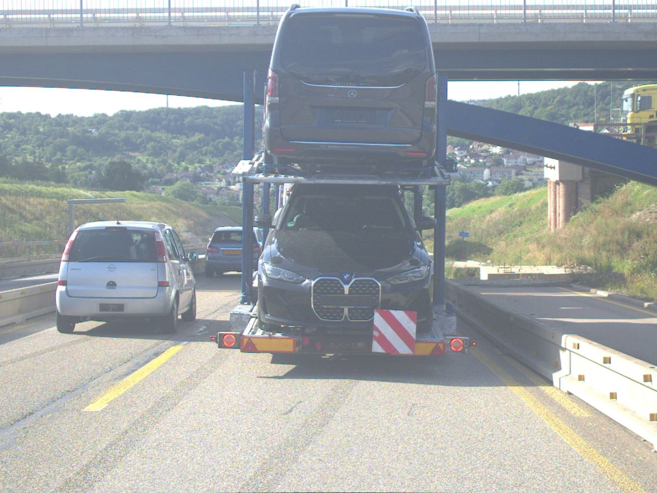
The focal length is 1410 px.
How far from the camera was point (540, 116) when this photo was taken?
41.7 m

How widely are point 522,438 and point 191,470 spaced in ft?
8.75

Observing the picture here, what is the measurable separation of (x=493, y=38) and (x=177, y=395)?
27.9 m

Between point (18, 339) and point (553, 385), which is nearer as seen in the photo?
point (553, 385)

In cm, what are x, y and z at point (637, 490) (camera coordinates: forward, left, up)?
(812, -178, -140)

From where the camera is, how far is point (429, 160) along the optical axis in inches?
565

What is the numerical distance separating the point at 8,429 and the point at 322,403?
2.88m

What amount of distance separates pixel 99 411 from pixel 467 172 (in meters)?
5.30

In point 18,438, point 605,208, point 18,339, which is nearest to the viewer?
point 18,438

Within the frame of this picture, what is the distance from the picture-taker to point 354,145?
14307 millimetres

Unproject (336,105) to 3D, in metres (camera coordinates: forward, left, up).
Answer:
(14.33, -0.09, 1.43)

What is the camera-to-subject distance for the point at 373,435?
10372 mm

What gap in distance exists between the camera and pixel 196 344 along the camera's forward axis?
1832 centimetres

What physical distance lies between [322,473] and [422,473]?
0.62m

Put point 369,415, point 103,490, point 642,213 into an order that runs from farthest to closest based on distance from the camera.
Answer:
point 642,213, point 369,415, point 103,490

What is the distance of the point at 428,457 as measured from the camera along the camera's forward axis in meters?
9.31

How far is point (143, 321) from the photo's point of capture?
63.9ft

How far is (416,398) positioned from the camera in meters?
12.7

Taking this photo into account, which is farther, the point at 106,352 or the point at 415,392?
the point at 106,352

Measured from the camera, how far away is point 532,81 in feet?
160

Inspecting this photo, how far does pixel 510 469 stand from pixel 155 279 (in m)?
10.6

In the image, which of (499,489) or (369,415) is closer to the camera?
(499,489)

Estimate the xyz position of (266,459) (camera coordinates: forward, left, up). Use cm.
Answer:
(911, 40, -137)
